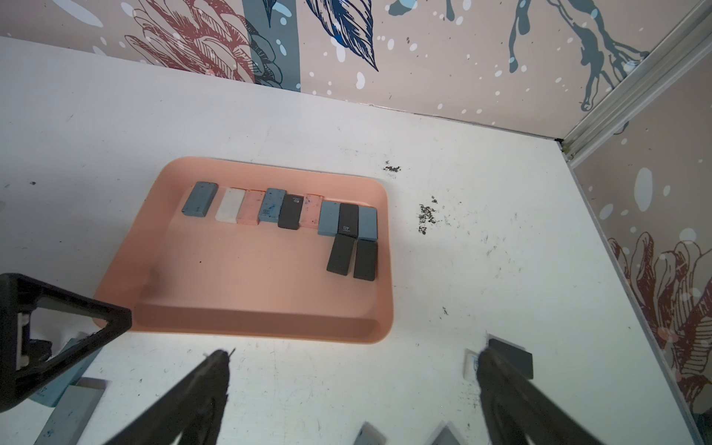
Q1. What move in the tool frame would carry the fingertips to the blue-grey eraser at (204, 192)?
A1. Left by 192 millimeters, down by 24 millimeters, forward by 234 millimeters

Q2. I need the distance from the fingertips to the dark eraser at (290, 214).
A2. 243 millimeters

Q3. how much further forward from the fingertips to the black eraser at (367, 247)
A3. 201 millimeters

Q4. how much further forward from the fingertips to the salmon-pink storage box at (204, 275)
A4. 158 millimeters

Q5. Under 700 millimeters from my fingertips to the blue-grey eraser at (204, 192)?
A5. Yes

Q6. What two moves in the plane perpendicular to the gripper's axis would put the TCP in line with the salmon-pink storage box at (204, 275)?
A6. Left by 168 millimeters, down by 87 millimeters

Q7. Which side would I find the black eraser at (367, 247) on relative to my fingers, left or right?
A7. Right

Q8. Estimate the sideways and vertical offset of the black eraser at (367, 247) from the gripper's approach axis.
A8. Right by 14 millimeters, down by 79 millimeters

